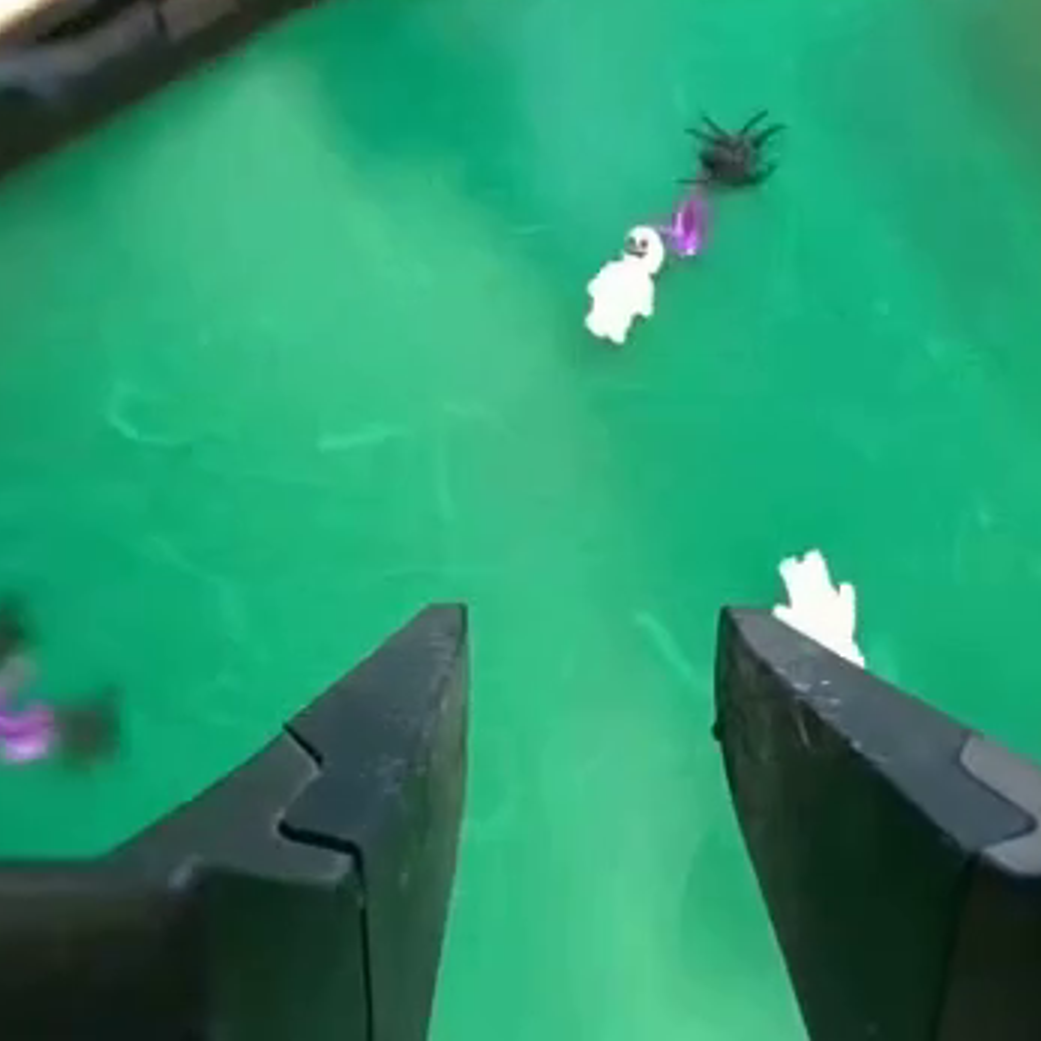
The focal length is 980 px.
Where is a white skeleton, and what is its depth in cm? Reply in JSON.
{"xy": [625, 280], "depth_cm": 29.7}
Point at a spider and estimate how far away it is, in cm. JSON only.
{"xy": [739, 166], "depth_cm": 30.4}
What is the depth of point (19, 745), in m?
0.329
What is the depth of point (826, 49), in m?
0.310
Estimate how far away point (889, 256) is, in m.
0.280
